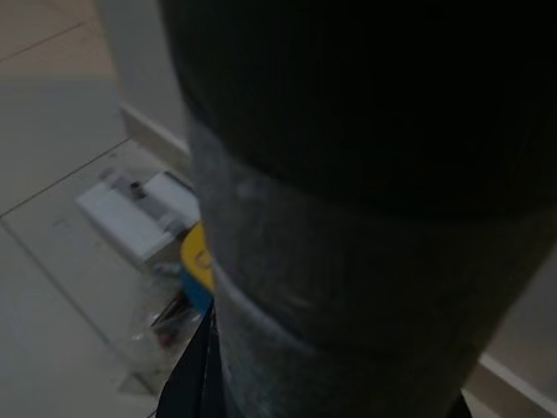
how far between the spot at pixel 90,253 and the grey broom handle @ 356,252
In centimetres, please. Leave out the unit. 96.0
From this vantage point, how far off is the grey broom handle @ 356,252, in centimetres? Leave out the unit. 4.6
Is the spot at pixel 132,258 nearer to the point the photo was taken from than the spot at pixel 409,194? Nope.
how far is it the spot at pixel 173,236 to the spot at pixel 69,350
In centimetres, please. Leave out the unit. 25.5
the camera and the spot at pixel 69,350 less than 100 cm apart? Yep.
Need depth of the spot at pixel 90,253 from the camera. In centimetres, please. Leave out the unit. 93.2
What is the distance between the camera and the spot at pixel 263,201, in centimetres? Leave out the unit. 4.7
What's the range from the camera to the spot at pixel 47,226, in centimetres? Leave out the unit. 97.3
